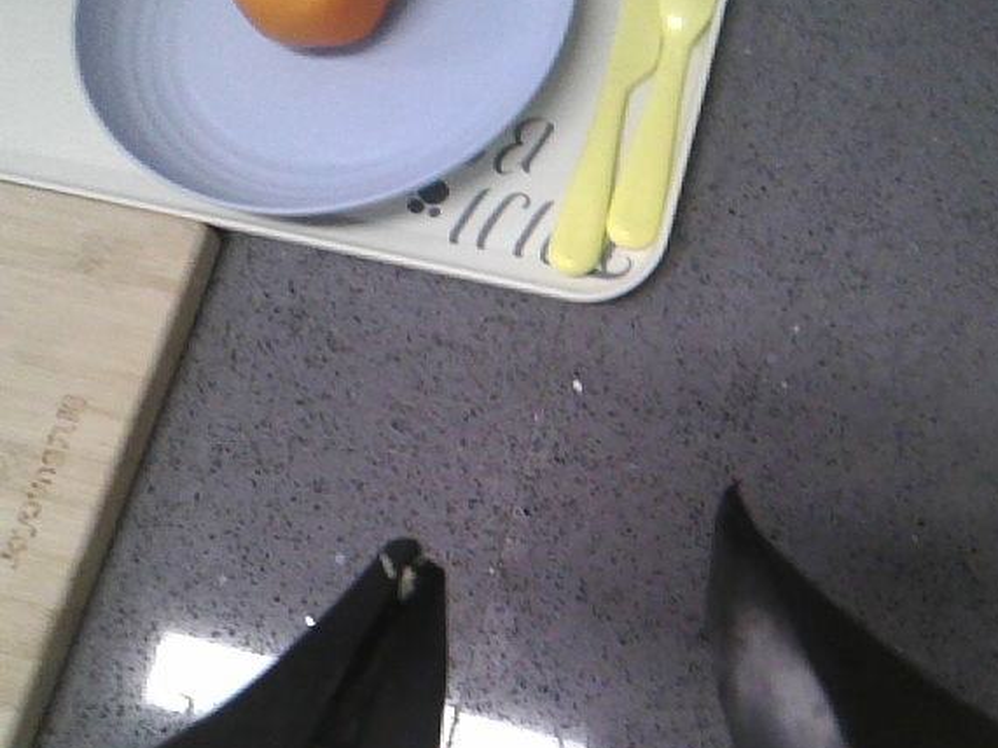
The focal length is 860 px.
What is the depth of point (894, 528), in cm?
33.0
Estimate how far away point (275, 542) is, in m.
0.345
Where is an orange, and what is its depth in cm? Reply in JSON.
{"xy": [304, 4], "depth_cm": 35.3}
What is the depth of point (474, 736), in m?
0.320
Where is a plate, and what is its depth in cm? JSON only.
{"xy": [263, 126], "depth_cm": 39.5}
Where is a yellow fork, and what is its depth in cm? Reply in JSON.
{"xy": [623, 222], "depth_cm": 36.3}
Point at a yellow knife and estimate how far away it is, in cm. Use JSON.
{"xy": [577, 245], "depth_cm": 36.3}
